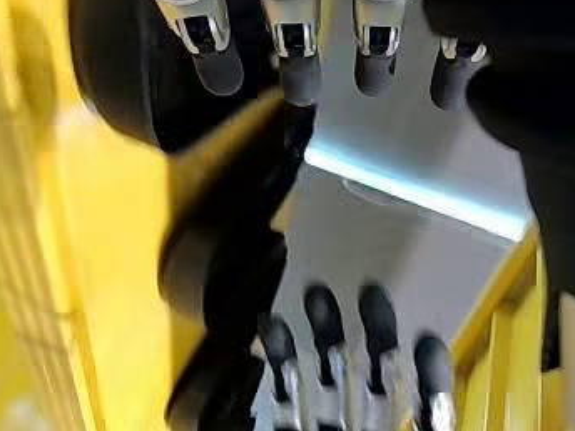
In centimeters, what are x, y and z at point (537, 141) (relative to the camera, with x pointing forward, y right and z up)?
(6.1, 3.0, 0.9)

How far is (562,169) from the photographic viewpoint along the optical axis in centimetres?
6.0

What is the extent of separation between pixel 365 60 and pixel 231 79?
0.047m

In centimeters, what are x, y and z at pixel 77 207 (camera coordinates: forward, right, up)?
(29.8, -11.5, 0.4)

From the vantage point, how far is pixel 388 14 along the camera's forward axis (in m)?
0.157

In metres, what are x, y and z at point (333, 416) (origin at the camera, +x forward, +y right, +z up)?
(0.226, 0.020, -0.087)

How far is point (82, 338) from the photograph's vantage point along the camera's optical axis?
366 mm

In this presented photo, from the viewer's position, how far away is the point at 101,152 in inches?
11.84

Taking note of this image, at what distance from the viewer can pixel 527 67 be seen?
61 mm

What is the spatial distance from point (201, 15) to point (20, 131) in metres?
0.133

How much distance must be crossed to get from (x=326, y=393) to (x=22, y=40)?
191 millimetres

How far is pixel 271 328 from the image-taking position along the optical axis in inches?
9.20

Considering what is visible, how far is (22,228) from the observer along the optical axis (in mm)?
285

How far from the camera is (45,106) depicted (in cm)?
24.5

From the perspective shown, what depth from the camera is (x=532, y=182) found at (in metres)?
0.068
